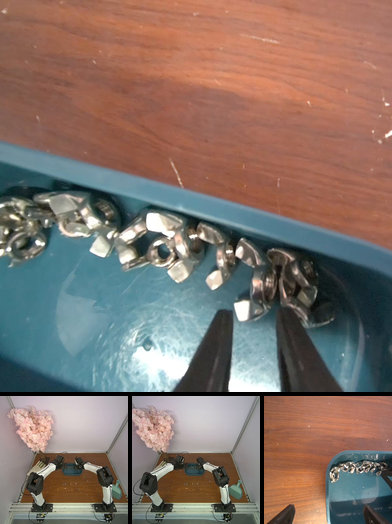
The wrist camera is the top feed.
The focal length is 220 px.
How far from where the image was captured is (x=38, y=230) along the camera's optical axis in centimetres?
14.9

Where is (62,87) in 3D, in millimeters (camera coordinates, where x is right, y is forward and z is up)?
(-85, 169, 67)

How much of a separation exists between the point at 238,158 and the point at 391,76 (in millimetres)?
98

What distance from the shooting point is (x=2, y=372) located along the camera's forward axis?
0.502 ft

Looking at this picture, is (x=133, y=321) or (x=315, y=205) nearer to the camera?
(x=315, y=205)

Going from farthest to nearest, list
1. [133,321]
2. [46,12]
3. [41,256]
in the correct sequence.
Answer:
[46,12] → [41,256] → [133,321]

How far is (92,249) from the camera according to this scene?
0.452 feet

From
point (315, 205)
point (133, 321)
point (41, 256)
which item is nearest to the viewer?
point (315, 205)

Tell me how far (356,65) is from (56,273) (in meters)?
0.209

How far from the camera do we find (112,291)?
0.138 m

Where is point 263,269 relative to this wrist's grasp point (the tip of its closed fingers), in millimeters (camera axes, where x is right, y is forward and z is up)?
(12, 11, 17)

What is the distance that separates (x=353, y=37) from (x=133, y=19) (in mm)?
140

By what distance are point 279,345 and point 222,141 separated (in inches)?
3.94

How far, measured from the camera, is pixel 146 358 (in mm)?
128

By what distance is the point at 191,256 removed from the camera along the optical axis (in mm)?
116

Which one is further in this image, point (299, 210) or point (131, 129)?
point (131, 129)

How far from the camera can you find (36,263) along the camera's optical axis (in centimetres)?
15.4

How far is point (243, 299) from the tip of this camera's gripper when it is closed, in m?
0.019

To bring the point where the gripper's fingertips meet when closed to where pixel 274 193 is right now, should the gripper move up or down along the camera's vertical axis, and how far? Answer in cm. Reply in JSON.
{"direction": "up", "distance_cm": 5.2}

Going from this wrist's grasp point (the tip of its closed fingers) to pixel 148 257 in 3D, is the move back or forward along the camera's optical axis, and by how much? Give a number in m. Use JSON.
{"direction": "forward", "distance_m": 0.036}

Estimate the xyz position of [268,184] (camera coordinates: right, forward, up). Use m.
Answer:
(0.042, 0.121, 0.006)

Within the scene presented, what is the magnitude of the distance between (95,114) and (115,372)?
14.3 cm

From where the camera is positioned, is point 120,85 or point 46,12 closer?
point 120,85

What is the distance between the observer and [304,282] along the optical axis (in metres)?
0.098

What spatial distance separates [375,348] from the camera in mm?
88

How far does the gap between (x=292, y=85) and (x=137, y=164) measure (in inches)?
4.12

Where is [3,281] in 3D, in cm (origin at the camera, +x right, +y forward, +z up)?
(-11.1, 15.9, -4.7)
